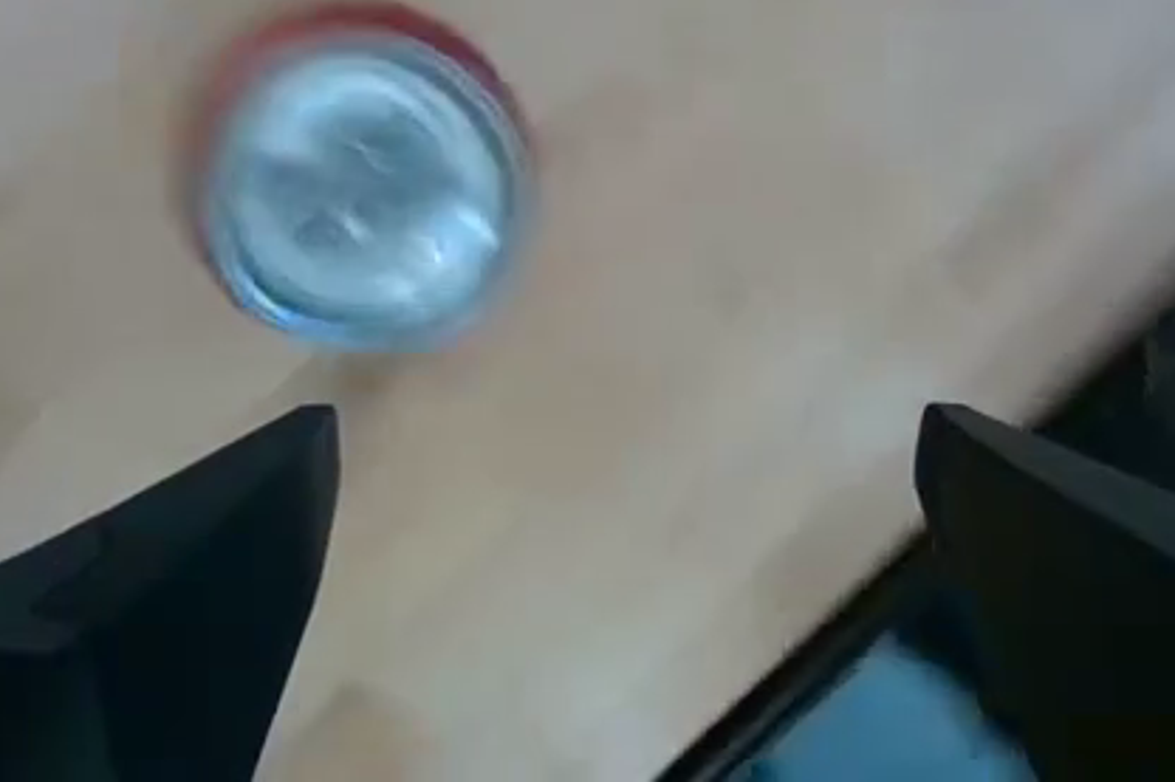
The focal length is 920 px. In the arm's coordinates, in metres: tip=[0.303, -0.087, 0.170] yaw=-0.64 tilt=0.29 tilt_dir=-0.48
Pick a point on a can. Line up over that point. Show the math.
Can: at (365, 156)
Spot straight below the gripper: (402, 176)
Offset right in the image ≈ -0.011 m
Offset up in the image ≈ 0.006 m
Image right, in the arm's axes = (cos(yaw), sin(yaw)) = (cos(-0.64), sin(-0.64)) = (0.802, -0.597)
Image up, in the arm's axes = (-sin(yaw), cos(yaw)) = (0.597, 0.802)
Move = offset right · image right + offset up · image up = -0.011 · (0.802, -0.597) + 0.006 · (0.597, 0.802) = (-0.005, 0.011) m
New position = tip + move = (0.303, -0.087) + (-0.005, 0.011) = (0.298, -0.076) m
Distance to move = √((-0.005)² + 0.011²) = 0.012 m
Lined up before moving (within 0.02 m)? 0.012 < 0.02, so yes
